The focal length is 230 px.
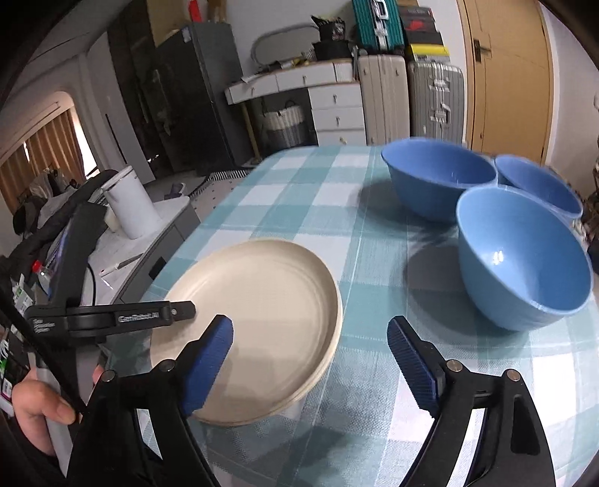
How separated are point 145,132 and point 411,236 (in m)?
2.708

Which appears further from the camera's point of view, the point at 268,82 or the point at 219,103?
the point at 219,103

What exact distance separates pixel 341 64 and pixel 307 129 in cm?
58.8

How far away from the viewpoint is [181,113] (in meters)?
1.461

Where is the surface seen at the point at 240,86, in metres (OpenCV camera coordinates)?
(-0.494, -1.232, 1.243)

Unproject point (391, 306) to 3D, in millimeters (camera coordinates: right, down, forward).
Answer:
(82, 47, 219)

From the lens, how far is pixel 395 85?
1003 mm

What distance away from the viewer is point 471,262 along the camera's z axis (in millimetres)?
143

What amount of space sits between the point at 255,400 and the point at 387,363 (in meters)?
0.116

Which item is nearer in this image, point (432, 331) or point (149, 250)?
point (432, 331)

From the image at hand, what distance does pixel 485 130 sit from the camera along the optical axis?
1286 mm

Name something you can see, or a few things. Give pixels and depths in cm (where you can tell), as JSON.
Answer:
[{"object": "white canister", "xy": [129, 202], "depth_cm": 54.0}, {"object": "wooden door", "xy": [505, 75]}, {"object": "teal checked tablecloth", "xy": [374, 375], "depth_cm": 17.7}]

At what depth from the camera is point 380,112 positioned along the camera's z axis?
116.8 cm

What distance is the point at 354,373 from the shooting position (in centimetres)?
18.1

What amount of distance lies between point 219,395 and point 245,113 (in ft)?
6.111

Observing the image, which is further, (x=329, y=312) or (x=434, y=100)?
(x=434, y=100)

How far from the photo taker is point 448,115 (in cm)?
100.8

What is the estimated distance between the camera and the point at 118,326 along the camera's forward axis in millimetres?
101
